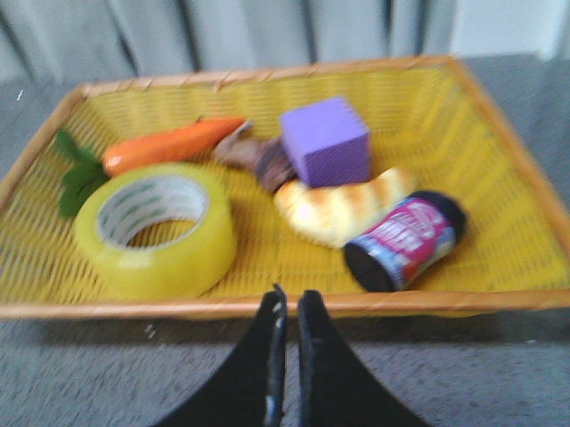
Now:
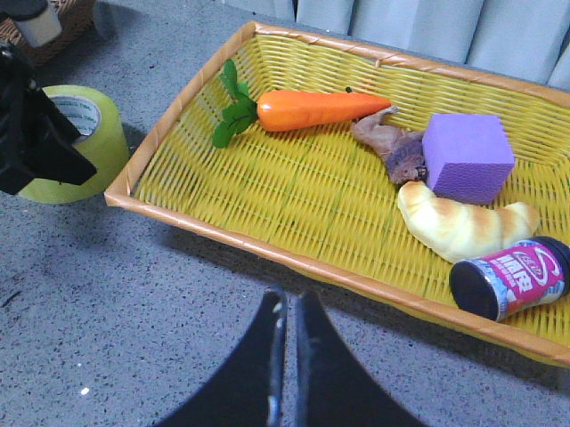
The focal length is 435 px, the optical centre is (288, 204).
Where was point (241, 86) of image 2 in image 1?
[85, 150]
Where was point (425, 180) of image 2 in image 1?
[297, 178]
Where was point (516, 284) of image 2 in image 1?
[402, 246]
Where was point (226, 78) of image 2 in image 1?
[61, 147]
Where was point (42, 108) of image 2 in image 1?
out of view
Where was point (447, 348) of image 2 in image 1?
[367, 337]
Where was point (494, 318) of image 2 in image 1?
[398, 288]
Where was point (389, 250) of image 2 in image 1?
[283, 260]
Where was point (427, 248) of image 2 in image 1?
[318, 244]
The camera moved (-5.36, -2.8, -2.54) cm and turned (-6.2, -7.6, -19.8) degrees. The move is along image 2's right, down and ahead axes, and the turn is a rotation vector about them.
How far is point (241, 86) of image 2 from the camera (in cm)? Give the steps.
Match in image 1: (85, 150)
Lens distortion: small
Without the rotation = (85, 150) rotated by (6.2, 7.6, 19.8) degrees = (183, 51)
Shift in x = 183 - 241 = -58 px
Pixels from centre = 183 - 288 = -105 px
Depth = (focal length * move right - pixels from centre * move ahead) / shift = (435 * (-5.36) - (-105) * (-2.54)) / (-58) = (-2331.6 - 266.7) / (-58) = -2598.3 / (-58) = 44.8 cm
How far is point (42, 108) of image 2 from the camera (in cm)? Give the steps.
Match in image 1: out of view, so can't triangulate
Estimated depth: about 34.7 cm
